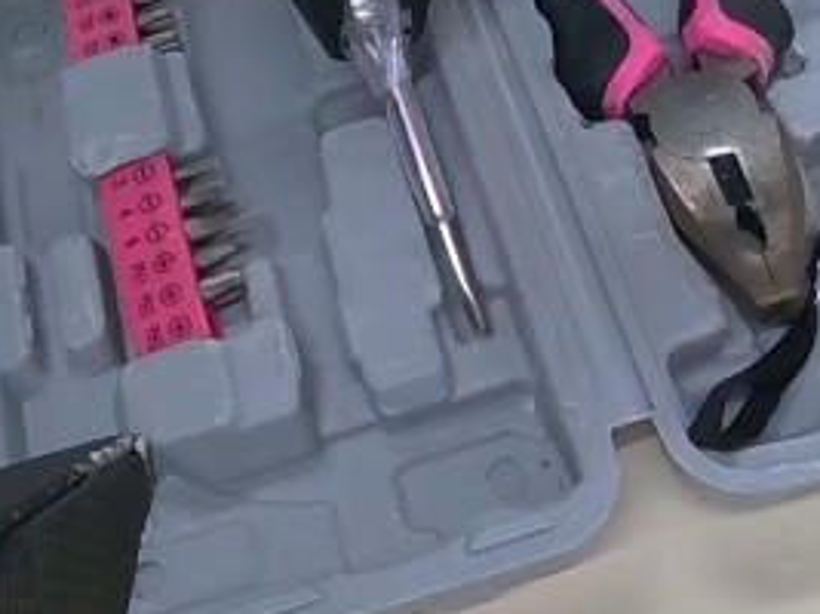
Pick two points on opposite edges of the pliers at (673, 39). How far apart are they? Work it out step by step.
Real size ≈ 4.9 cm
Edge pixels: (559, 81), (781, 0)
Size in pixels = sqrt((781 - 559)^2 + (81 - 0)^2) = 236 px
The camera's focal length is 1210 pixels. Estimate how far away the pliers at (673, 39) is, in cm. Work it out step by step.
Depth = focal length * real size / size in pixels = 1210 * 4.9 / 236 = 25.1 cm
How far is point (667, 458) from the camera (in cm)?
22.6
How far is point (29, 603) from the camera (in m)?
0.075
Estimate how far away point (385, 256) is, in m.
0.238
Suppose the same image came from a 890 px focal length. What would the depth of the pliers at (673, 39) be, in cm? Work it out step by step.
Depth = focal length * real size / size in pixels = 890 * 4.9 / 236 = 18.5 cm
